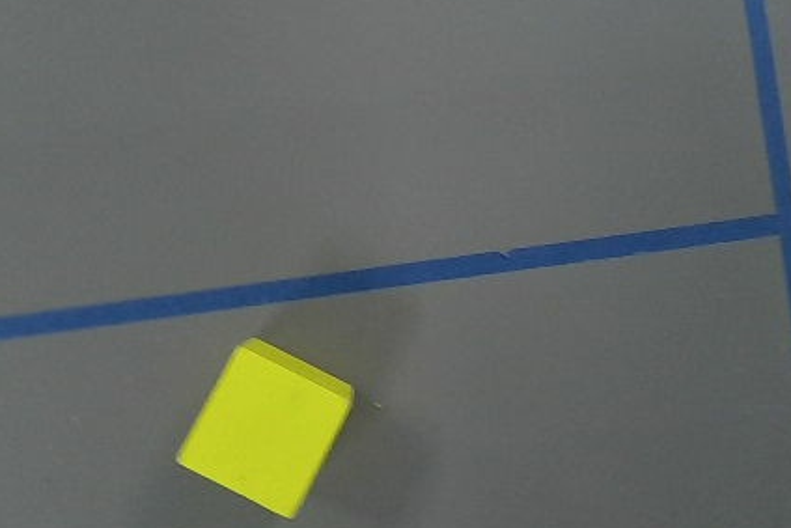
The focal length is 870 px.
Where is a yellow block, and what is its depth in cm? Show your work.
Location: (271, 418)
Edge pixels: (209, 396), (325, 454)
Size in pixels = √((325 - 209)² + (454 - 396)²) = 130 px
Actual size ≈ 4.8 cm
Distance from the camera = focal length · actual size / size in pixels = 870 · 4.8 / 130 = 32.1 cm
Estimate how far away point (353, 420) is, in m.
0.367
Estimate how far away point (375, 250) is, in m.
0.372
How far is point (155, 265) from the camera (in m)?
0.366
